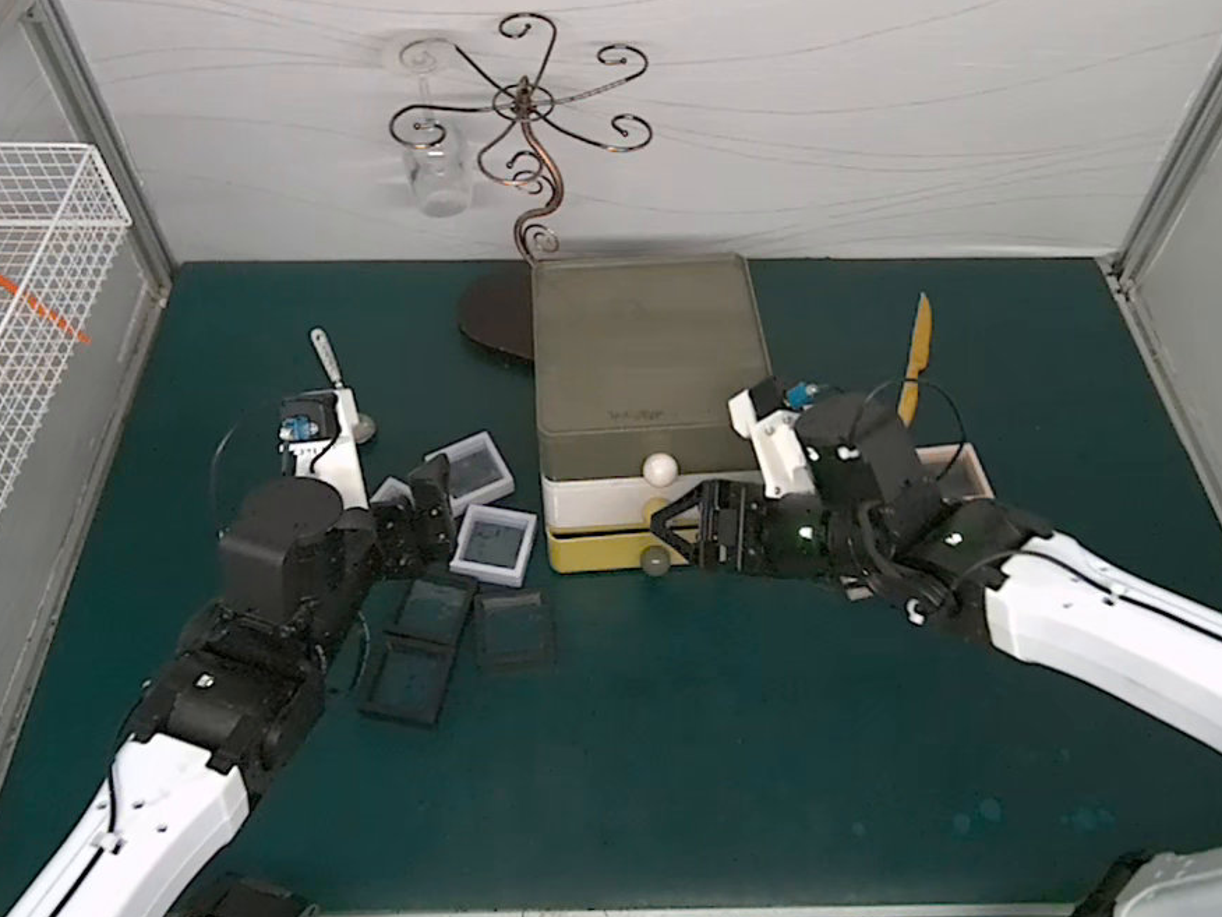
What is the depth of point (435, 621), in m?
0.942
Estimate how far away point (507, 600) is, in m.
0.948
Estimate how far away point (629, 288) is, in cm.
93.4
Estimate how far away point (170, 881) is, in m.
0.502
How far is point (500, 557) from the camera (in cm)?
97.1
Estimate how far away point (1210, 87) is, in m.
1.073
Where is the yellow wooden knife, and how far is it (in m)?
(922, 317), 1.190 m
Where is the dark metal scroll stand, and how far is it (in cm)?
(515, 155), 86.0 cm
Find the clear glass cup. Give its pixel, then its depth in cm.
(440, 190), 105.5 cm
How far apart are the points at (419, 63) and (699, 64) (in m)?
0.261
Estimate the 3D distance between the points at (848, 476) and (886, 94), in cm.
59.2
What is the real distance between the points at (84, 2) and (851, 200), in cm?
83.9
